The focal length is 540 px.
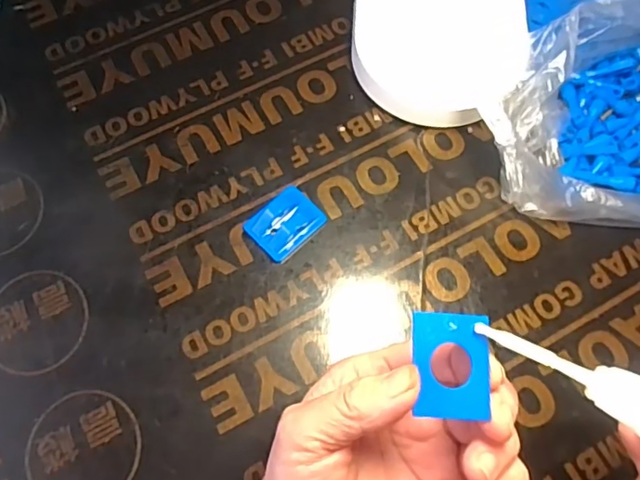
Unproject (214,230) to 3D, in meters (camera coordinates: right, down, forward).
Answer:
(-0.069, -0.006, 0.348)

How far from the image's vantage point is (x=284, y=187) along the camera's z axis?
0.360 m

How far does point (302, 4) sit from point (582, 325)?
0.301 metres

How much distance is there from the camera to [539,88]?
343mm

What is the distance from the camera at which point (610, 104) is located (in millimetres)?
384

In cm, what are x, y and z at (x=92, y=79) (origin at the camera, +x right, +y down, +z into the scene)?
(-16.7, -11.7, 38.4)

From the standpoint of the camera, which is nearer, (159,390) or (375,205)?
(159,390)

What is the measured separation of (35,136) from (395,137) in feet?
0.825

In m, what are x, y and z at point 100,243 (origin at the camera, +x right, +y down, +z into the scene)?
(-0.141, 0.002, 0.340)

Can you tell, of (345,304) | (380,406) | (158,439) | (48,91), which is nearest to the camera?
(380,406)

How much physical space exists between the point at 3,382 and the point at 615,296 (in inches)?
14.48

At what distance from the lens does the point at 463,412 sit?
222 mm

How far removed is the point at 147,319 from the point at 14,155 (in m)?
0.155

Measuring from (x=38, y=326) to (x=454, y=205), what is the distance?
27.2 centimetres

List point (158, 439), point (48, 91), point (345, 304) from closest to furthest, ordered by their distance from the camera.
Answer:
point (158, 439) < point (345, 304) < point (48, 91)

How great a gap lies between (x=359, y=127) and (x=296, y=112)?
0.150 feet

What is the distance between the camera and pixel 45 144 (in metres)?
0.366

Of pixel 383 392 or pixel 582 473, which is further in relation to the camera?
pixel 582 473

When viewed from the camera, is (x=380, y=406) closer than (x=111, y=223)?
Yes

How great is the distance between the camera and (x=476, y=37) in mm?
386

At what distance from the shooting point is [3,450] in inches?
11.63

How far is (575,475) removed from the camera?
0.310 metres

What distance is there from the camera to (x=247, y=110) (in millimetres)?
381
